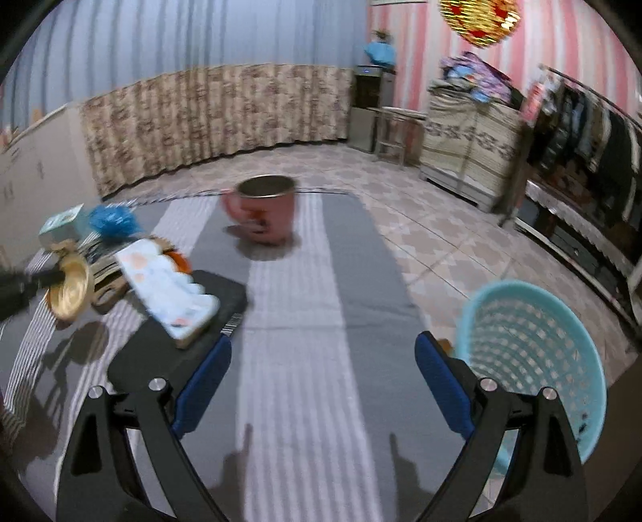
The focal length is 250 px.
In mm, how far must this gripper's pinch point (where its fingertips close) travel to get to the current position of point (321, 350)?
78

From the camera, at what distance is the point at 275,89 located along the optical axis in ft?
6.610

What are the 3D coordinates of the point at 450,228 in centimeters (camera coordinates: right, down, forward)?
(77.0, -21.1, 134.5)

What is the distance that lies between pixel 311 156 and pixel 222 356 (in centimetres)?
241.2

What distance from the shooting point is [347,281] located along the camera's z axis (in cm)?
26.3

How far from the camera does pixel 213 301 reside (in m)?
0.192

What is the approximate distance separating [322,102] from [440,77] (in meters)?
1.326

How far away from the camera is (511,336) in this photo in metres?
0.273

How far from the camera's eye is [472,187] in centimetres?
161.0

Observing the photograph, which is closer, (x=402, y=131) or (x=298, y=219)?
(x=298, y=219)

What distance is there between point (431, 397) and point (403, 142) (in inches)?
101.50

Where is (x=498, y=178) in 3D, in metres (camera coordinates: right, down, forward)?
(1.314, -0.636, 1.416)

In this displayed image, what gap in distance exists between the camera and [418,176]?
2016 mm

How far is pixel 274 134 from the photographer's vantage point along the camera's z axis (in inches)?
92.40

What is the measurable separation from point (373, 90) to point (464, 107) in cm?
117.1

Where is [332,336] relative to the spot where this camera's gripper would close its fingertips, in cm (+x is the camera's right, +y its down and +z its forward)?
(0.7, 2.7, 8.1)

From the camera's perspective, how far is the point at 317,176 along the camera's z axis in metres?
1.824

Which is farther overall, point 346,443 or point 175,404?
point 346,443

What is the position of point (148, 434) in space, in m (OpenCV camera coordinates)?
(-0.046, 0.045, 0.041)

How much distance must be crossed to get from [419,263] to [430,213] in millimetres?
580

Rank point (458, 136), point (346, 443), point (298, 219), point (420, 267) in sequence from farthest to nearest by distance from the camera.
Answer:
point (458, 136) > point (420, 267) > point (298, 219) > point (346, 443)

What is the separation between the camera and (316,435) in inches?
5.55

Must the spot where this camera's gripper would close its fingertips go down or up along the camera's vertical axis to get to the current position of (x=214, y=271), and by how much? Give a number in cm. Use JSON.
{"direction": "up", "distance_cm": 2.8}

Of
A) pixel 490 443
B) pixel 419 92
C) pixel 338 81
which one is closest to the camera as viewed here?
pixel 490 443

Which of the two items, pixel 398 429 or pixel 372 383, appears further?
pixel 372 383

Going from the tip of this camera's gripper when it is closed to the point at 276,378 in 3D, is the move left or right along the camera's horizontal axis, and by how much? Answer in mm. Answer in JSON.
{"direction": "left", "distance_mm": 37}

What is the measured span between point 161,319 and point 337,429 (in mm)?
166
